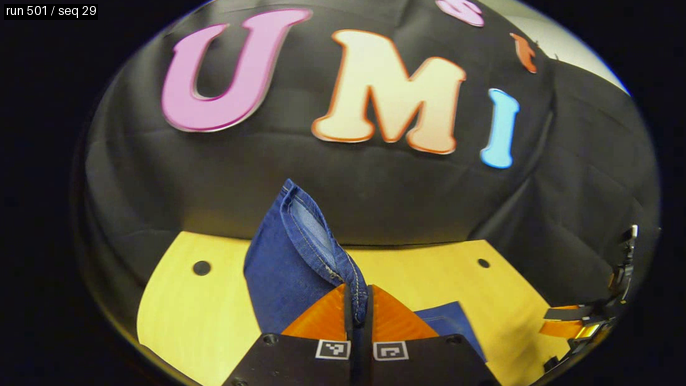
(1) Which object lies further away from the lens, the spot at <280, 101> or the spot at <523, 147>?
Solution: the spot at <523, 147>
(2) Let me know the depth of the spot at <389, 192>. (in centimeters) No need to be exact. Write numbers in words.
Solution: forty-six centimetres
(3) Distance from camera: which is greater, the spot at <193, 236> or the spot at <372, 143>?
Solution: the spot at <193, 236>
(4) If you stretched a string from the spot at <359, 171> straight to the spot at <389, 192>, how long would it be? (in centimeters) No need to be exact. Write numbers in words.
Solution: ten centimetres
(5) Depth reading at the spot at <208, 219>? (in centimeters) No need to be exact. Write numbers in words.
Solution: forty-three centimetres
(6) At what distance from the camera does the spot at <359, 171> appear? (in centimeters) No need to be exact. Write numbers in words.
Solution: forty-two centimetres
